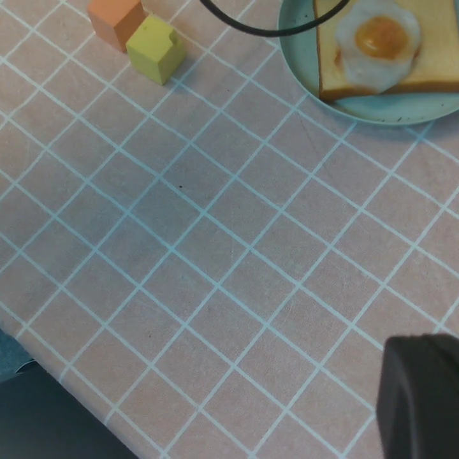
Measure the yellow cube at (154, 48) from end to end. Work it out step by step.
Real span ≈ 4.6 cm
Edge pixels: (134, 33), (178, 66)
Span in the image = √((178 - 134)² + (66 - 33)²) = 55 px
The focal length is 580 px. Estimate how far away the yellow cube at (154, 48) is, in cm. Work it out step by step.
Distance = focal length × real span / span in the image = 580 × 4.6 / 55 = 48.5 cm
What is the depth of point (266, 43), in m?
0.52
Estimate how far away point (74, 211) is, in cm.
48.6
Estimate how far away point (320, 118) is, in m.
0.49
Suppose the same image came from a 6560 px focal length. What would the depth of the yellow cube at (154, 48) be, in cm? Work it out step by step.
Distance = focal length × real span / span in the image = 6560 × 4.6 / 55 = 548.7 cm
